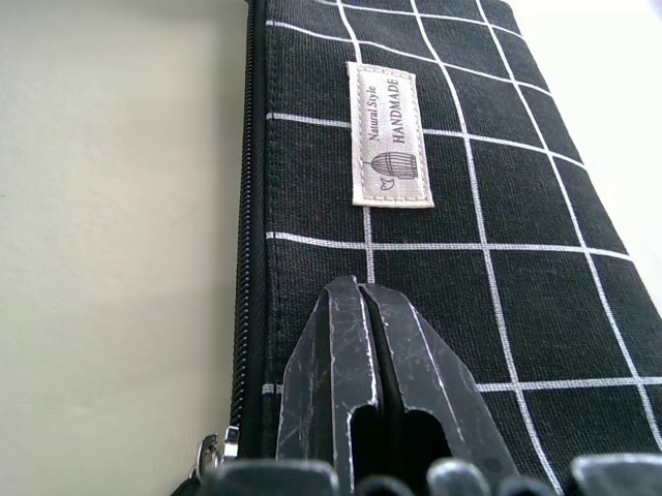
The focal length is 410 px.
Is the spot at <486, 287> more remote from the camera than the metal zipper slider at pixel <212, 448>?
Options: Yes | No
Yes

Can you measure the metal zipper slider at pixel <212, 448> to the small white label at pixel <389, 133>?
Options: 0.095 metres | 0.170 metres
0.095 metres

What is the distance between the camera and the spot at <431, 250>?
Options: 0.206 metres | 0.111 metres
0.111 metres

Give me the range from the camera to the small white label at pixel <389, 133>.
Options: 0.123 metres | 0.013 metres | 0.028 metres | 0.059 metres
0.123 metres

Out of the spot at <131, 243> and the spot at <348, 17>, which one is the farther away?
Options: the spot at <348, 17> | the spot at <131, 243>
the spot at <348, 17>

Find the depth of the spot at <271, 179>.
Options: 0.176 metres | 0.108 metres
0.108 metres

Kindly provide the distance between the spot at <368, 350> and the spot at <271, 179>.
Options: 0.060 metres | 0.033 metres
0.060 metres

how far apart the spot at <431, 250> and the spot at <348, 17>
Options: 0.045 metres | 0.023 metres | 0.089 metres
0.089 metres

